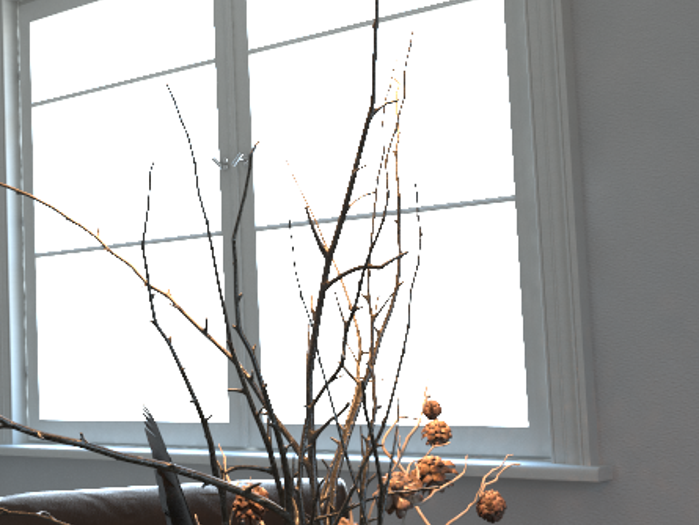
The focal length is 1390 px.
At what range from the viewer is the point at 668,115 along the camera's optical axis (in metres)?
3.34

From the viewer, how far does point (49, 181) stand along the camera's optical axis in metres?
5.26

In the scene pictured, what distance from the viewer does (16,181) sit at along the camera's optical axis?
514 centimetres

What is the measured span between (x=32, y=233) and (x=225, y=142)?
106 cm

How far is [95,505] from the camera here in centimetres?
309

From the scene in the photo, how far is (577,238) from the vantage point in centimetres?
347

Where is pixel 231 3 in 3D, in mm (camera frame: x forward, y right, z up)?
(4396, -376, 823)

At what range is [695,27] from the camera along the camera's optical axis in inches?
130

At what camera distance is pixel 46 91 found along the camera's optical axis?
5.27m

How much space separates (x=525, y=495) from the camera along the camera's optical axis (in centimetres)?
361

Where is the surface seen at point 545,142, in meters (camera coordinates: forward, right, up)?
(3.55, 0.50, 0.31)

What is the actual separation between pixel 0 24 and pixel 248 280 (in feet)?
5.25

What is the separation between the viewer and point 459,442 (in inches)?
149

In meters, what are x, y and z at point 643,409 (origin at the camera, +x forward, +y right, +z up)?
(3.39, 0.70, -0.35)

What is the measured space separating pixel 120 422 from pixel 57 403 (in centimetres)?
58

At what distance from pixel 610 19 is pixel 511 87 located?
1.15 feet

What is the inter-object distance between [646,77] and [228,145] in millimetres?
1505

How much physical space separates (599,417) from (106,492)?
121cm
